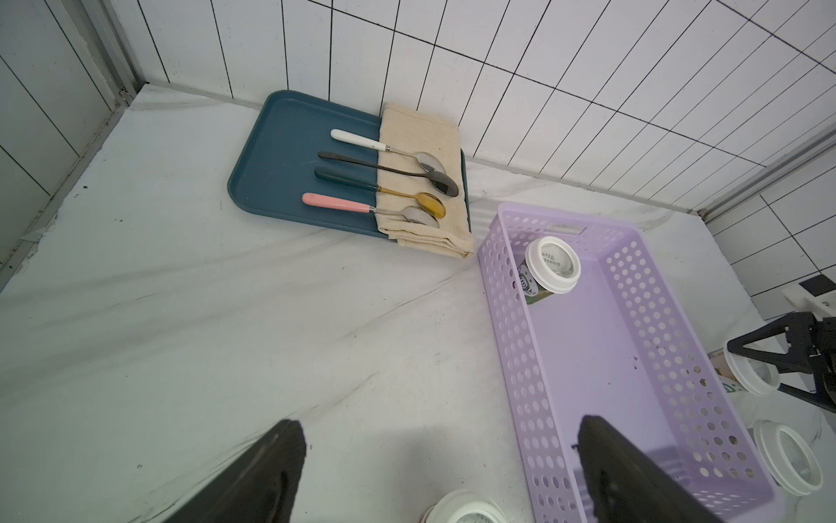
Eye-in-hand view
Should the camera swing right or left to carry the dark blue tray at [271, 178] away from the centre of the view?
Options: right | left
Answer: right
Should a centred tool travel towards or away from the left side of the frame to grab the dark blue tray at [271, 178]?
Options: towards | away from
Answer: towards
